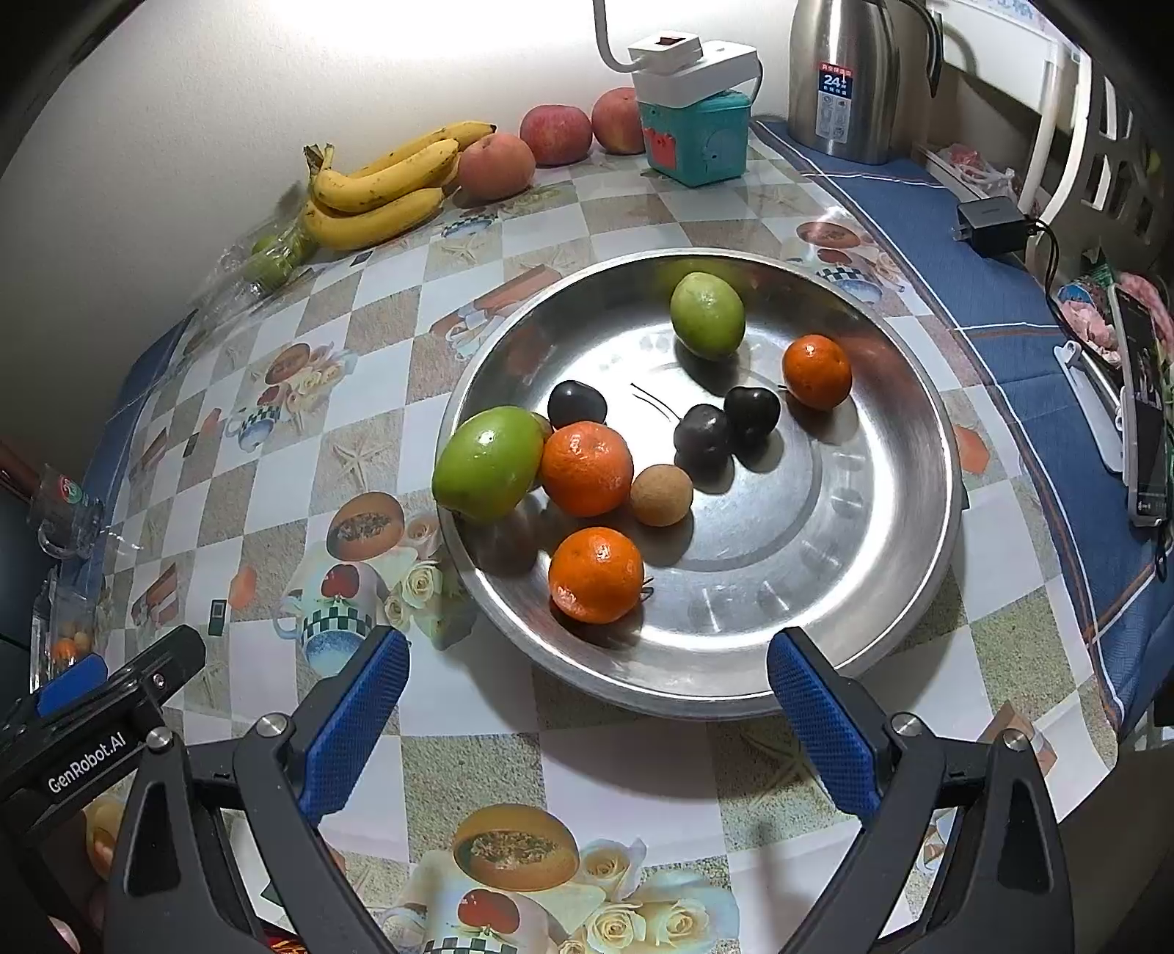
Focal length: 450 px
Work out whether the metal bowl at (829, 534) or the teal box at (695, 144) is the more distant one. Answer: teal box
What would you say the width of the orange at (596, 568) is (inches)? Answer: 1.4
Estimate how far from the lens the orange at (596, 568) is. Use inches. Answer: 6.3
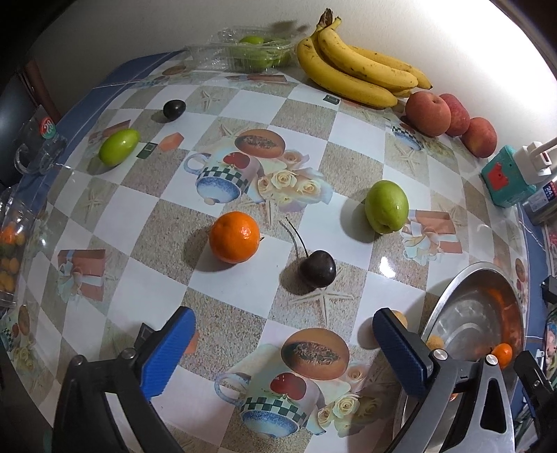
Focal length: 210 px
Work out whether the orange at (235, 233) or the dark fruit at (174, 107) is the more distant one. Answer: dark fruit
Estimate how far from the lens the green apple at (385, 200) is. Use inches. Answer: 6.0
